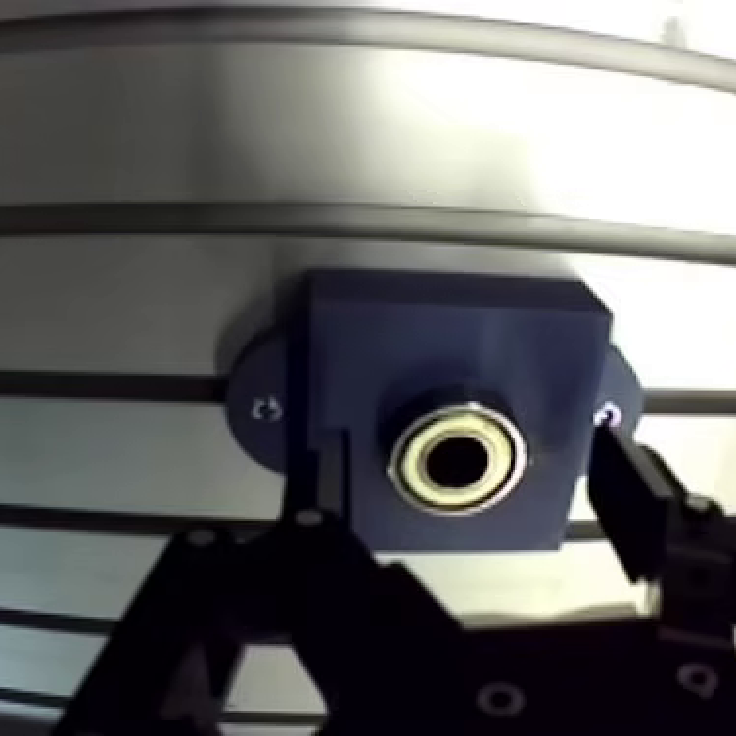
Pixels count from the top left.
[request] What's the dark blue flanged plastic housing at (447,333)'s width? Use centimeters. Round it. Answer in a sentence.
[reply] The dark blue flanged plastic housing at (447,333) is roughly 10 cm across.
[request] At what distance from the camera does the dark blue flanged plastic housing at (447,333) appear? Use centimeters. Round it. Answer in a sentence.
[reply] The distance between the lens and the dark blue flanged plastic housing at (447,333) is 18 cm.
